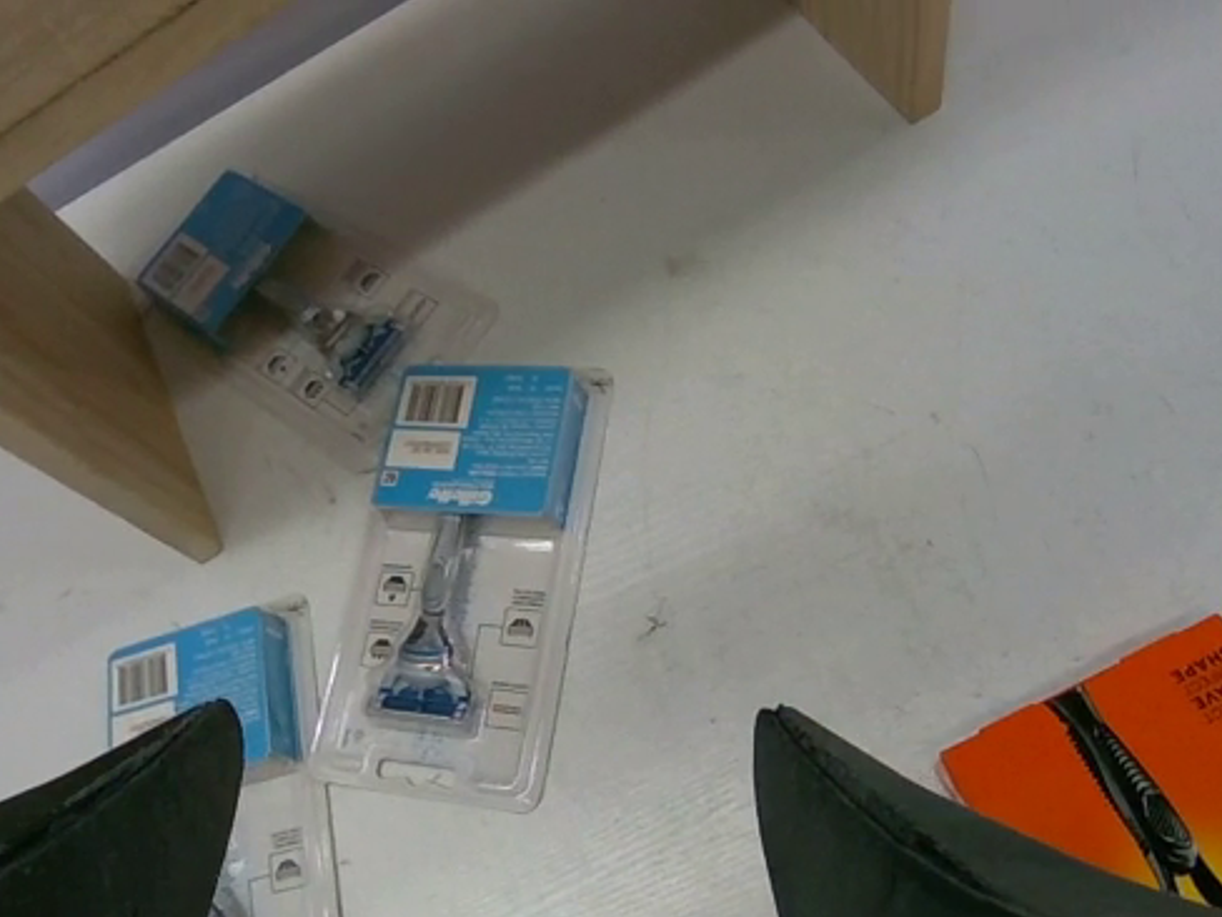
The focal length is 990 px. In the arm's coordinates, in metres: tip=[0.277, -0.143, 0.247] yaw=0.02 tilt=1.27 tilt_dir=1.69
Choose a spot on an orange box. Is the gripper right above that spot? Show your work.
Orange box: pixel (1185, 727)
Going straight down, the gripper lands at: (713, 877)
Gap right in the picture ≈ 0.154 m
Gap up in the picture ≈ 0.040 m
Picture right, in the arm's axes = (cos(yaw), sin(yaw)) = (cos(0.02), sin(0.02)) = (1.000, 0.020)
Picture up, in the arm's axes = (-sin(yaw), cos(yaw)) = (-0.020, 1.000)
Move = gap right × picture right + gap up × picture up = 0.154 × (1.000, 0.020) + 0.040 × (-0.020, 1.000) = (0.153, 0.043) m
Target = tip + move = (0.277, -0.143) + (0.153, 0.043) = (0.430, -0.100) m
Distance to move = √(0.153² + 0.043²) = 0.159 m
Lined up (within 0.02 m)? 0.159 ≥ 0.02, so no
